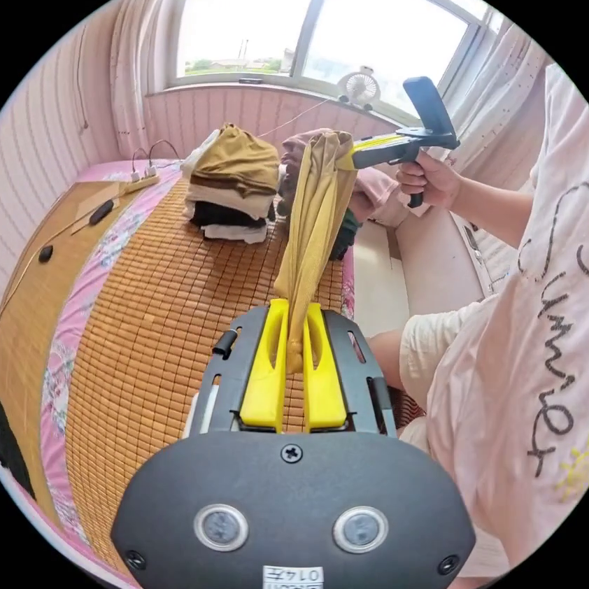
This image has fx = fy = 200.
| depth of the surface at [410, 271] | 138cm |
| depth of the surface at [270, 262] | 67cm |
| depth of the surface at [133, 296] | 54cm |
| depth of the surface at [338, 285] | 68cm |
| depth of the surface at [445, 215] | 104cm |
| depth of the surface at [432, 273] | 110cm |
